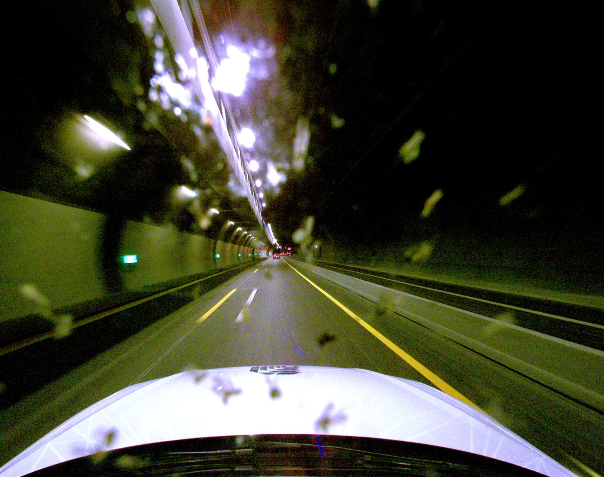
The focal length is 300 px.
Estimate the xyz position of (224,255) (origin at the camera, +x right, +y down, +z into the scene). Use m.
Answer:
(-9.98, 2.10, 36.85)

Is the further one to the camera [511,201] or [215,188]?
[215,188]

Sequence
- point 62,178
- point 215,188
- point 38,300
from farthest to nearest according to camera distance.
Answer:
point 215,188, point 62,178, point 38,300

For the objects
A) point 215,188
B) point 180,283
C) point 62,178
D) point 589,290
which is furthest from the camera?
point 215,188

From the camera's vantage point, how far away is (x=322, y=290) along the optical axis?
12193 mm

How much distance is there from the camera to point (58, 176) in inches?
299

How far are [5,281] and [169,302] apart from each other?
4.08 metres

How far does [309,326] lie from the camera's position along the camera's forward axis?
6207mm

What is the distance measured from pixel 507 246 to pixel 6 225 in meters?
18.0

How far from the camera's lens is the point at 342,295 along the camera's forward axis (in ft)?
35.8

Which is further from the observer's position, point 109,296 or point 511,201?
point 511,201

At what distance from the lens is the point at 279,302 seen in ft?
30.2

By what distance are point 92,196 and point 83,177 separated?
3.05 feet

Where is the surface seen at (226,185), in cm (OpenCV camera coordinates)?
(-404, -269, 1540)

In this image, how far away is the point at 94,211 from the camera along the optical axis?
9655 millimetres

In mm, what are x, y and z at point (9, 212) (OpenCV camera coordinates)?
(-6986, -611, 6453)

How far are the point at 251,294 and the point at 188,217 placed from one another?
1044cm

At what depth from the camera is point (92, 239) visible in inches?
385

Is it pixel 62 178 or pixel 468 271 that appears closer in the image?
pixel 62 178

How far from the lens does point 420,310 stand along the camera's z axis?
6.51 metres

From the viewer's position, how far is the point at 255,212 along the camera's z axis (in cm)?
2766

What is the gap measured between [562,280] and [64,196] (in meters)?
16.8

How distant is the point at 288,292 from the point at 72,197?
7.99 metres
